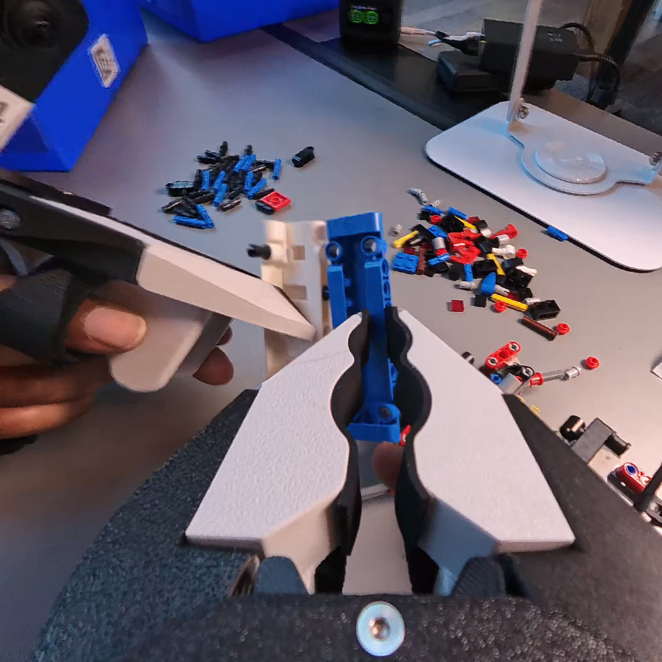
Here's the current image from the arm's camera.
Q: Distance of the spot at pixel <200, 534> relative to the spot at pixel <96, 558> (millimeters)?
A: 16 mm
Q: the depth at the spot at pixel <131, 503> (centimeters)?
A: 7.3 cm
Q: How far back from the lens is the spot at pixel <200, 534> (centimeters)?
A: 6.6 cm
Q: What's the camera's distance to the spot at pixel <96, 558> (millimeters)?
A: 66 mm
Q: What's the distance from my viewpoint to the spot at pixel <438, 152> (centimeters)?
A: 36.1 cm
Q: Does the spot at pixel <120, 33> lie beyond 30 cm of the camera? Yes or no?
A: yes
